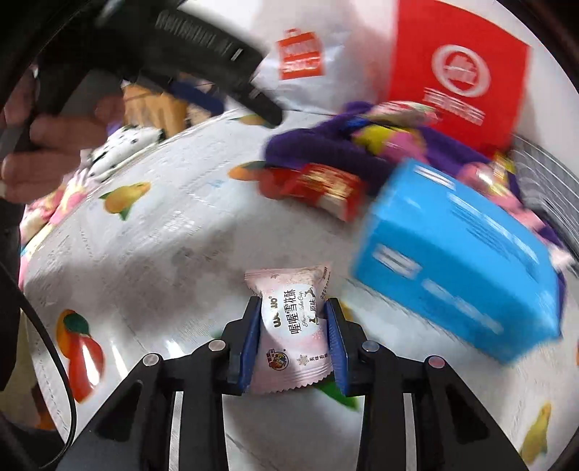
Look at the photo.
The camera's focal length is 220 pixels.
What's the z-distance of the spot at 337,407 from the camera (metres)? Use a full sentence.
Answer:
The spot at 337,407 is at a depth of 0.093m.
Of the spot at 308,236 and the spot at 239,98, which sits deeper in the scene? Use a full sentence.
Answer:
Looking at the spot at 308,236 and the spot at 239,98, the one further back is the spot at 308,236.
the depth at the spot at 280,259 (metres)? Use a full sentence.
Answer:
Looking through the camera, the spot at 280,259 is about 0.155m away.
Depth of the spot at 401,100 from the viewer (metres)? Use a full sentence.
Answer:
The camera's distance to the spot at 401,100 comes out to 0.280m.
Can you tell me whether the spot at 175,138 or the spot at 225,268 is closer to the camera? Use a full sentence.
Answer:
Of the spot at 175,138 and the spot at 225,268, the lower depth value goes to the spot at 225,268.
